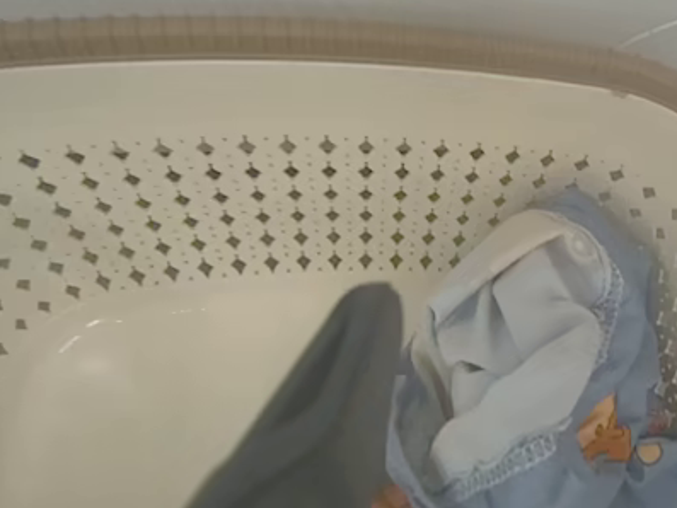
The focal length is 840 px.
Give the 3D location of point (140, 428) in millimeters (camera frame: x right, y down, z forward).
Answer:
(-73, 69, 364)

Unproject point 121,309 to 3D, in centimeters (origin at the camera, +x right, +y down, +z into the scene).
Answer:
(-8.1, 2.2, 36.7)

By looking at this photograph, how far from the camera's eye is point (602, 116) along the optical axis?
0.859 feet

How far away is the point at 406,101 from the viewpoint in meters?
0.273

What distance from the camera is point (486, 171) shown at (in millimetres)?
302

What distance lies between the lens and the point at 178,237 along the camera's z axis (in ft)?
1.120

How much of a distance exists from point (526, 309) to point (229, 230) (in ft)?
0.445

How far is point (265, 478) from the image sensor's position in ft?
0.270

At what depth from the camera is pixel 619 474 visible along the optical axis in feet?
0.784

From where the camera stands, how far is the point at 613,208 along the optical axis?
0.295 metres

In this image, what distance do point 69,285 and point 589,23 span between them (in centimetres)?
21.6

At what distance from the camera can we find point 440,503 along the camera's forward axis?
0.248 meters

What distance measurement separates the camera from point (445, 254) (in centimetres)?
35.5

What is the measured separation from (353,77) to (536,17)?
0.213ft

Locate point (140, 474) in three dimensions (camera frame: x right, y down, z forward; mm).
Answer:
(-72, 85, 358)
